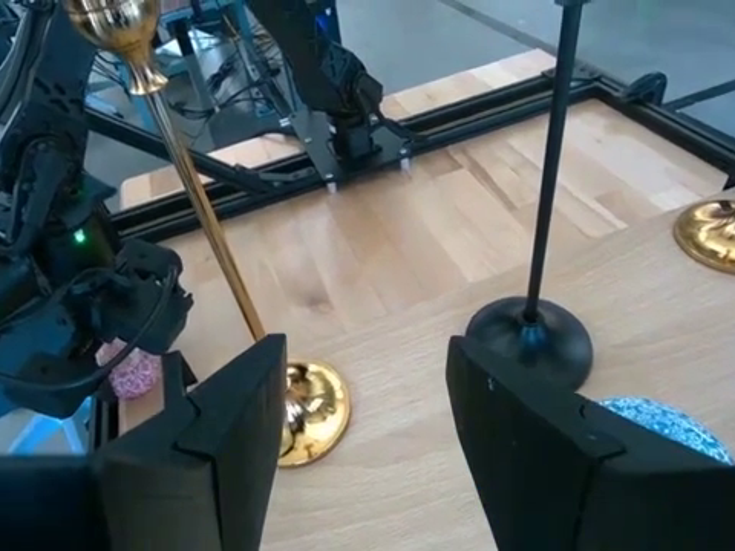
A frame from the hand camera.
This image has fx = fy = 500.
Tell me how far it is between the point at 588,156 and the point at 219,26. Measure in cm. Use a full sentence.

Between the point at 588,156 and the point at 219,26, the distance is 316.2cm.

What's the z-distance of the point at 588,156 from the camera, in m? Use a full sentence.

The depth of the point at 588,156 is 0.656m.

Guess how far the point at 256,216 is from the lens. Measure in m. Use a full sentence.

The estimated depth of the point at 256,216 from the camera is 0.659m.

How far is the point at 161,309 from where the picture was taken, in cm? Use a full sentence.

The camera sees the point at 161,309 at a depth of 38.6cm.

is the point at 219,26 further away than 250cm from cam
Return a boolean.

true

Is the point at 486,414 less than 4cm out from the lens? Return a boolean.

false

